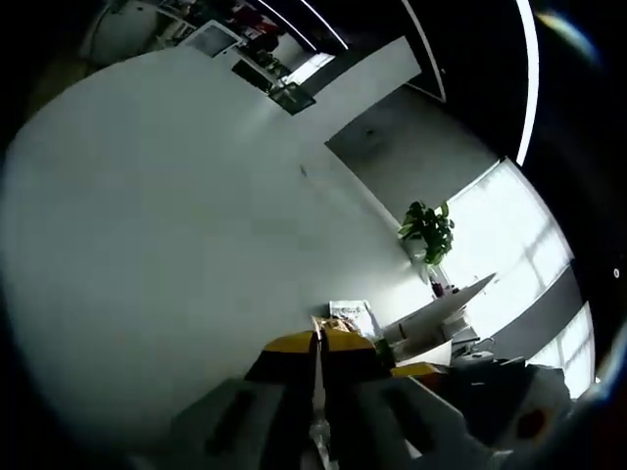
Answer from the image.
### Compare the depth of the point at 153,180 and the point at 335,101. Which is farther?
point at 335,101

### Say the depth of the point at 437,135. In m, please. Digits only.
2.519

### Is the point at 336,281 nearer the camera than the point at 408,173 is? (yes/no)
yes

